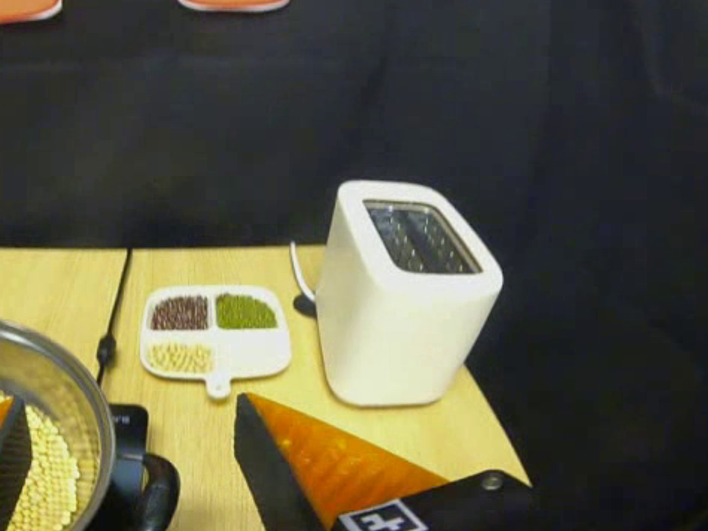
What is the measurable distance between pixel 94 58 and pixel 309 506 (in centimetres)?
58.5

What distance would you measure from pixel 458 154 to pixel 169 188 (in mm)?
440

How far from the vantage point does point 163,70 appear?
50.6 centimetres

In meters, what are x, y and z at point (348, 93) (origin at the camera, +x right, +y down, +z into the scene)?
(0.006, -0.251, 0.604)

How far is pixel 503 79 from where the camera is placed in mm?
661

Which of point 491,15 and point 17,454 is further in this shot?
point 491,15

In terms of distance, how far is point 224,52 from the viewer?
51.8cm

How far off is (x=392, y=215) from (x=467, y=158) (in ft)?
0.897

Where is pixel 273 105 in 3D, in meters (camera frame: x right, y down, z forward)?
(-0.094, -0.232, 0.582)

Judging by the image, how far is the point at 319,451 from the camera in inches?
5.06

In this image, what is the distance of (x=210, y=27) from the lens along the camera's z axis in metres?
0.493

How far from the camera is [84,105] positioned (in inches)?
19.57

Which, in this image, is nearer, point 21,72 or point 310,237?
point 21,72

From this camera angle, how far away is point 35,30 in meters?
0.414

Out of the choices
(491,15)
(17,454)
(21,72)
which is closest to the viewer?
(17,454)

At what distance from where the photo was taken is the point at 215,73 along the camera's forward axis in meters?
0.532

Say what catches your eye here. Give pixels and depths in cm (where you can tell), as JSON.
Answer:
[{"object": "white toaster", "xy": [406, 294], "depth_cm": 39.5}, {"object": "black cable", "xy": [108, 348]}]

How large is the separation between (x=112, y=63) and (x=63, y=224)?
28.6 centimetres
